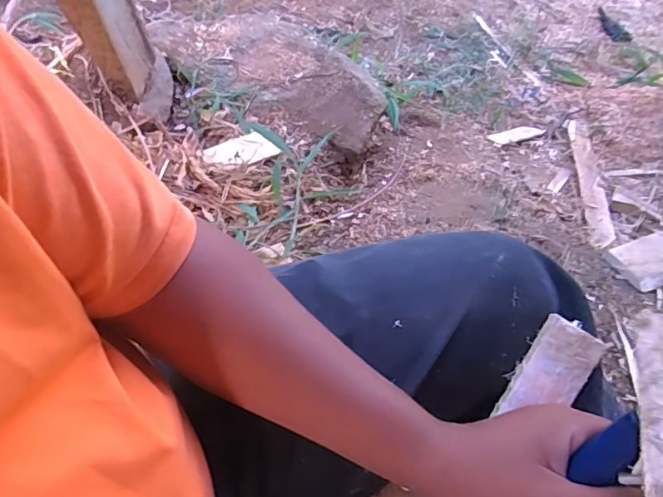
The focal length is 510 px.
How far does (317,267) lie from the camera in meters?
0.423

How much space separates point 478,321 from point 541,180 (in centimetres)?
83.3

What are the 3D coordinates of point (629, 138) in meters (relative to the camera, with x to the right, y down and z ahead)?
(0.718, -0.266, 1.226)

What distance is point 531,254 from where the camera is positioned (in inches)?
17.21

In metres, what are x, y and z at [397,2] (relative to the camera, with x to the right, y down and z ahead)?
(0.198, -0.740, 1.532)

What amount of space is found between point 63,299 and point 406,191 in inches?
28.59

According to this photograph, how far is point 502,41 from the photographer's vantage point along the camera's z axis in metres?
1.488

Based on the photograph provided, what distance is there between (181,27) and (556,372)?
841mm

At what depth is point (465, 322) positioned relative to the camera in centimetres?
39.5

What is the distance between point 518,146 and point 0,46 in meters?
1.180

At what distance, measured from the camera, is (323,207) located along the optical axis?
0.819 meters

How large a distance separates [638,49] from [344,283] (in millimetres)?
1683

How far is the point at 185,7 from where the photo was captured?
47.26 inches

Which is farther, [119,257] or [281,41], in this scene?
[281,41]

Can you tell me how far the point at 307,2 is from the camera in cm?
140.2

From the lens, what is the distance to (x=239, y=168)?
788 millimetres

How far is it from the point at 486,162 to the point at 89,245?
97.4 cm

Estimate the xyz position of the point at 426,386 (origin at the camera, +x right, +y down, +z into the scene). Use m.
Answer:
(0.073, 0.107, 0.393)

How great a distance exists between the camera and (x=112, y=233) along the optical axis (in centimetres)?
25.9

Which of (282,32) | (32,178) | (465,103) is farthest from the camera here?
(465,103)

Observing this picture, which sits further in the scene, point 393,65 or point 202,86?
point 393,65

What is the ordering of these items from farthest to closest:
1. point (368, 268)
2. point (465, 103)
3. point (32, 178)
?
point (465, 103), point (368, 268), point (32, 178)

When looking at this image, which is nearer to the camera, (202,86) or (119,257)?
(119,257)
